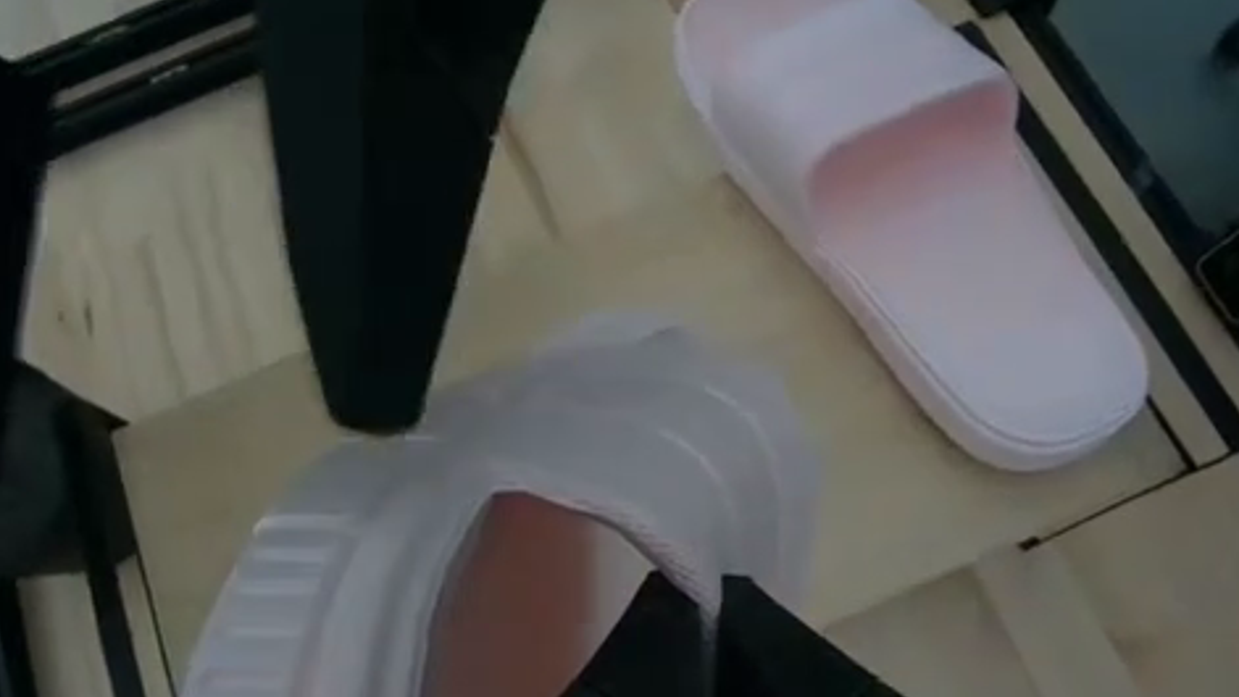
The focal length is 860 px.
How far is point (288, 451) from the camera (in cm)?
36.2
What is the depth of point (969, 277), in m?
0.322
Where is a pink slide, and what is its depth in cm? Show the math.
Location: (858, 109)
Endpoints: (824, 280), (1015, 123)
Size in pixels = √((1015 - 824)² + (280 - 123)²) = 247 px
True size ≈ 9.4 cm
Depth = focal length · true size / size in pixels = 860 · 9.4 / 247 = 32.7 cm
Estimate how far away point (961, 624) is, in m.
0.457
